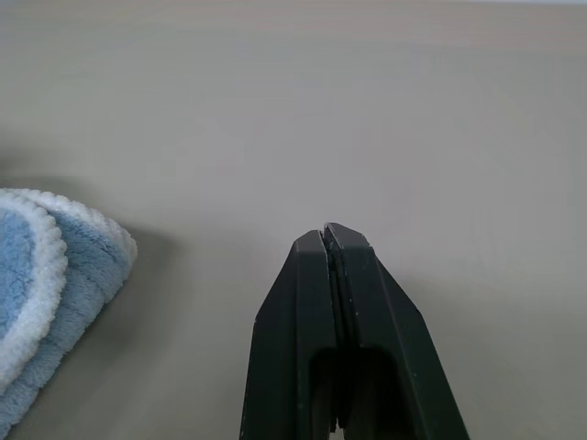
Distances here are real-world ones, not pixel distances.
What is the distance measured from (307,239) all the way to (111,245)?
0.085 meters

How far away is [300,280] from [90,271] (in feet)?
0.296

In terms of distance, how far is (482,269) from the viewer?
132 mm

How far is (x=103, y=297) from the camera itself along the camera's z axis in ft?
0.432

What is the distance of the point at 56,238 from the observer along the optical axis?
0.115 m

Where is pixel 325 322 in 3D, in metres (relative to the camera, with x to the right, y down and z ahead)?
(0.006, 0.017, 0.061)

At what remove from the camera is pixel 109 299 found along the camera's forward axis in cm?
13.8

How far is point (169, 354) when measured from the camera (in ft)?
0.397

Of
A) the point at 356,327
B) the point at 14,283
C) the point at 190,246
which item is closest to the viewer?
the point at 356,327

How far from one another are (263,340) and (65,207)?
0.104m

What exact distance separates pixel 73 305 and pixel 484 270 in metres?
0.143

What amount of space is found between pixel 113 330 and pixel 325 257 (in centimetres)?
9.9

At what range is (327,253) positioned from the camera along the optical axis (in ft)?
0.261

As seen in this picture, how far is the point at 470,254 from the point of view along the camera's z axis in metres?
0.140

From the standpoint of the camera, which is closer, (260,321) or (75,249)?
(260,321)

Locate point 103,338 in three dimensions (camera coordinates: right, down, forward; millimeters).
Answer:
(-68, 43, 131)

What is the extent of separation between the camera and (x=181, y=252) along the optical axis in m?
0.157

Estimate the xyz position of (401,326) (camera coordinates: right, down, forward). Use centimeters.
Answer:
(1.9, 1.8, 6.2)

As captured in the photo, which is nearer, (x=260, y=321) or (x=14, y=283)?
(x=260, y=321)

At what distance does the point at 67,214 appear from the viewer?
126mm

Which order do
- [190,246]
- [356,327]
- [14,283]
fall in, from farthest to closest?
1. [190,246]
2. [14,283]
3. [356,327]
